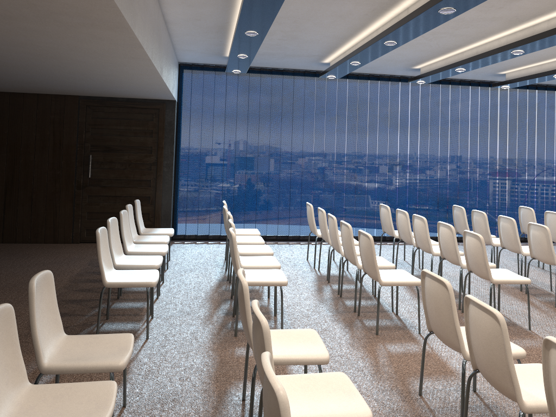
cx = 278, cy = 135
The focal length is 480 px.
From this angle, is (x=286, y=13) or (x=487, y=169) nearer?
(x=286, y=13)

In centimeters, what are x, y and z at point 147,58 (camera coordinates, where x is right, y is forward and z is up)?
(-122, 444, 71)

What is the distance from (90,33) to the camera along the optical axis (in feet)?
11.5

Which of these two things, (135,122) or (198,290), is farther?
(135,122)

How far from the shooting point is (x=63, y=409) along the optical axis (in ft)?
7.00

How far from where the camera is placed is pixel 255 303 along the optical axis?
2308mm

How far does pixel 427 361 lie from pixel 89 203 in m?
6.04

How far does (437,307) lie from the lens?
2.97 meters

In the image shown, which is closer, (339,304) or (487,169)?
(339,304)

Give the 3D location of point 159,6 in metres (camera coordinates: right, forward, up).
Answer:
(-1.26, 5.06, 1.37)

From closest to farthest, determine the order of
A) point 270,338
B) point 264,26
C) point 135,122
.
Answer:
1. point 270,338
2. point 264,26
3. point 135,122

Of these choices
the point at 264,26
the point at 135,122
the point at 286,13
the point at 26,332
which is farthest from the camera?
the point at 135,122

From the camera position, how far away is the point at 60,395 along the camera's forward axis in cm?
223

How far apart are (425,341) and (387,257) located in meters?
4.50

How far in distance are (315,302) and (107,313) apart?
84.5 inches

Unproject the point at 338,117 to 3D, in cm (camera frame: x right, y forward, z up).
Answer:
(112, 883, 32)

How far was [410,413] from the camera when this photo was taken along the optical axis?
303 cm

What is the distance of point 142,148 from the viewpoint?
8.13 metres

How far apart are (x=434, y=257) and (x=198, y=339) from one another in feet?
16.0

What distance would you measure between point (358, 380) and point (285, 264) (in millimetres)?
3502

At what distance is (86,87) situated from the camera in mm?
6829

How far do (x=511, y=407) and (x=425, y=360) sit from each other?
77 cm

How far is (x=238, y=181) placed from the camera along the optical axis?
8.52m
